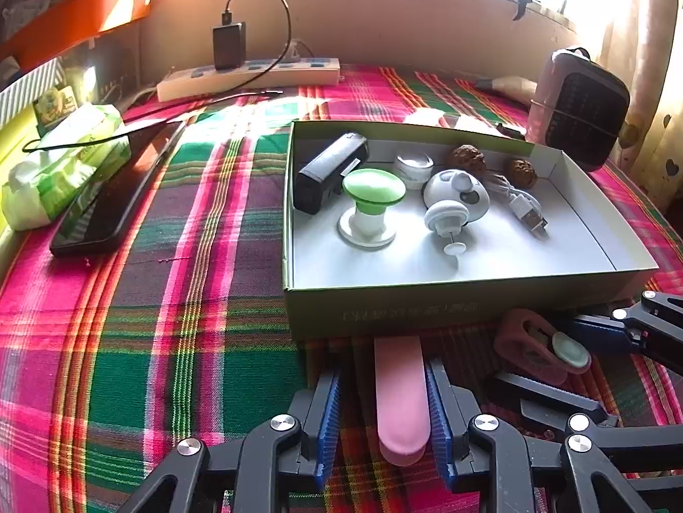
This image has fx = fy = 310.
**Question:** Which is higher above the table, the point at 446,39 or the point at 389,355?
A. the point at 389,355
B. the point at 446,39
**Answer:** B. the point at 446,39

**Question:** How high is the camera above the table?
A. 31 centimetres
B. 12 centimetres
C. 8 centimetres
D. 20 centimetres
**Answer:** B. 12 centimetres

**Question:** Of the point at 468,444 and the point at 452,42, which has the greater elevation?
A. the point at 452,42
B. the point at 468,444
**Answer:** A. the point at 452,42

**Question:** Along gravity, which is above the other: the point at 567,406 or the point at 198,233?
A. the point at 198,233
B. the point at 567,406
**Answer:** B. the point at 567,406

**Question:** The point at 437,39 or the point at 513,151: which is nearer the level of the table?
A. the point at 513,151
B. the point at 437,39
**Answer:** A. the point at 513,151

